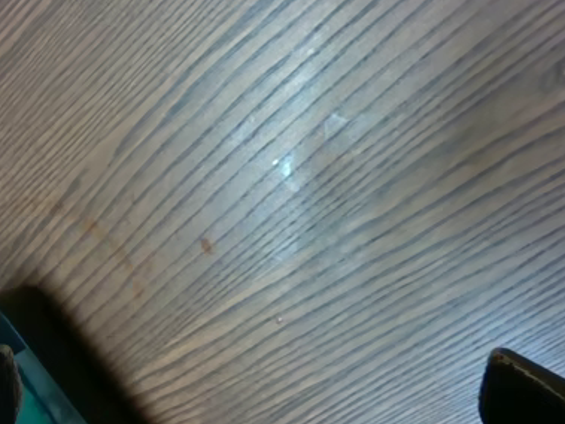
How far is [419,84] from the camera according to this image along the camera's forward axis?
0.246 meters

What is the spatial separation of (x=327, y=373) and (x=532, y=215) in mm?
143

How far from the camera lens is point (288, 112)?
10.28 inches

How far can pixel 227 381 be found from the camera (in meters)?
0.307

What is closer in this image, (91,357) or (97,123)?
(97,123)

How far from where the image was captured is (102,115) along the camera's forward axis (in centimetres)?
28.2

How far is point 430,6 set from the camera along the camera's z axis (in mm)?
237

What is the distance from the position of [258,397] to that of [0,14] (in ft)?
0.938

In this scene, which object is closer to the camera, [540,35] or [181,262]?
[540,35]

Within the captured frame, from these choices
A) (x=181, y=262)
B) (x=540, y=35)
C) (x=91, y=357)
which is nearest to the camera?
(x=540, y=35)

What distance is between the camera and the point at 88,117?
0.284 meters

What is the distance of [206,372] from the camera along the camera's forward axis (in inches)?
12.15

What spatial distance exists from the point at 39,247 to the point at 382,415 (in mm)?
241

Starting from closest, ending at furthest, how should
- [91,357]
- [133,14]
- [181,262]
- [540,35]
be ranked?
[540,35], [133,14], [181,262], [91,357]

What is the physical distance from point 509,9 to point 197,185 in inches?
7.18

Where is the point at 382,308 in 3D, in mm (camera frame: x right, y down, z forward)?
(55, 54, 277)

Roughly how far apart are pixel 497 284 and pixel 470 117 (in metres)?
0.088

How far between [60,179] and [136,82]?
82 mm

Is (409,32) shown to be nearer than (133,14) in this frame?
Yes

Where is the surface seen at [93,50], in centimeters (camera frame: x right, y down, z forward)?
(-11.2, -9.5, 27.4)

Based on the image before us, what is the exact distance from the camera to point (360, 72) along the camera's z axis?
25.0cm

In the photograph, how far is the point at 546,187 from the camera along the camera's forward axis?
24.6cm

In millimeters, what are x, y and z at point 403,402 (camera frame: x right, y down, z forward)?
(69, 109, 287)
